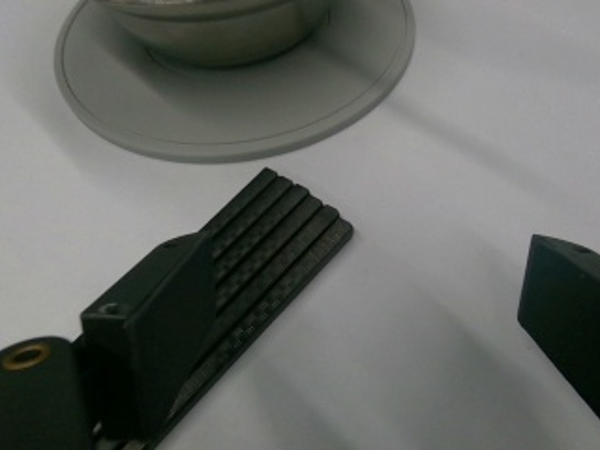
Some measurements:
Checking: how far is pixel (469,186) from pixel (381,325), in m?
~0.059 m
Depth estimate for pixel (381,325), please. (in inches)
~4.6 in
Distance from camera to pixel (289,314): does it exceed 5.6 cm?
Yes
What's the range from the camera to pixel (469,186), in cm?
~13.8 cm
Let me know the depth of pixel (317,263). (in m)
~0.124 m
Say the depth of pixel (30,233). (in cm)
~14.3 cm
